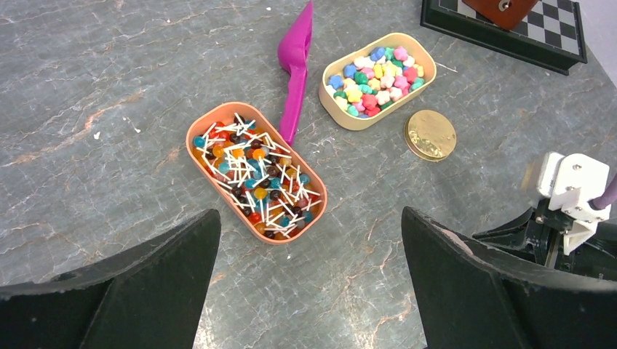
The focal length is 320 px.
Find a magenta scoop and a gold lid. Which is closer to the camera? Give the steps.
Magenta scoop: at (294, 45), depth ≈ 43.5 cm
Gold lid: at (429, 129), depth ≈ 48.5 cm
Comparison: 43.5 < 48.5
Answer: magenta scoop
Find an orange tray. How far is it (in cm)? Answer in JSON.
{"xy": [221, 114], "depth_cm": 40.8}
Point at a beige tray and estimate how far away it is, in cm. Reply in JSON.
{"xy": [397, 39], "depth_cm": 50.3}
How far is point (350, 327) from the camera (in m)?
0.38
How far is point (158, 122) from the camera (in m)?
0.42
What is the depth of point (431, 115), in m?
0.49
